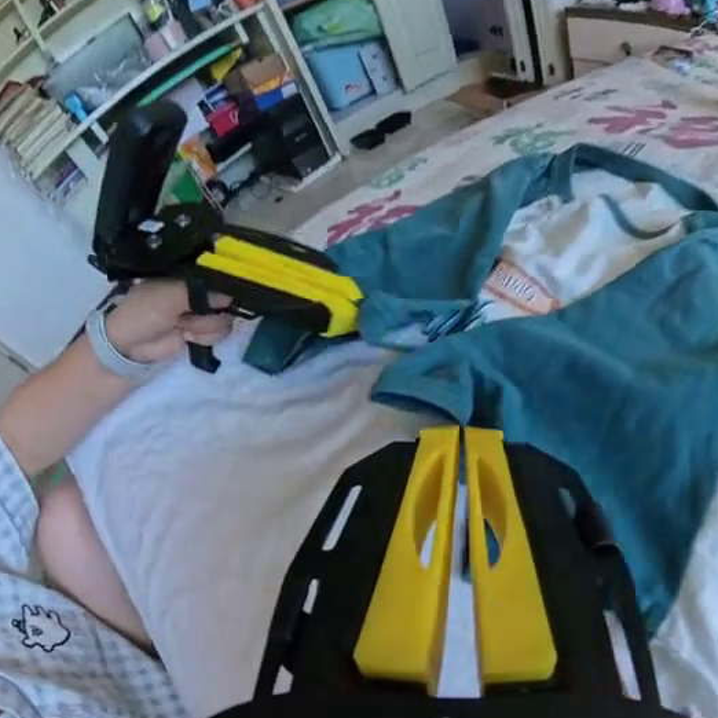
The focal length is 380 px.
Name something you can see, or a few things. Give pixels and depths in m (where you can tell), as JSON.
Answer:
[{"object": "nightstand", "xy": [611, 25]}, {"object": "t-shirt", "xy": [626, 362], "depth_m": 0.165}]

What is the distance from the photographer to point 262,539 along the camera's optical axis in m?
0.223

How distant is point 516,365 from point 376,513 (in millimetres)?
135

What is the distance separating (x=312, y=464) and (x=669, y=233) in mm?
291

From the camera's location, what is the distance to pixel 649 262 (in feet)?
0.608

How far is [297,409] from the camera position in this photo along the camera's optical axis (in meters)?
0.271

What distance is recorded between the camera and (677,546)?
0.108 metres

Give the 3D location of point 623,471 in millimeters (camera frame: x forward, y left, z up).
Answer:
(139, -117, -47)

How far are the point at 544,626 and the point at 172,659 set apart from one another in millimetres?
288

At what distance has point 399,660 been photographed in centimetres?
5.1

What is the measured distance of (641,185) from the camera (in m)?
0.255

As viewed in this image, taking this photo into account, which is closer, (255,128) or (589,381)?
(589,381)

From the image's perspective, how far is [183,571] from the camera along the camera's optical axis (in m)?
0.237

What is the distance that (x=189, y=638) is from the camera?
20.9 centimetres

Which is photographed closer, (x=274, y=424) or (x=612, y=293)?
(x=612, y=293)

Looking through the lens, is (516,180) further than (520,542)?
Yes

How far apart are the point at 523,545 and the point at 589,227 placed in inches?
10.23

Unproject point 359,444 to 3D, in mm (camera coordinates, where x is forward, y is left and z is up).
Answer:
(230, 0, -51)
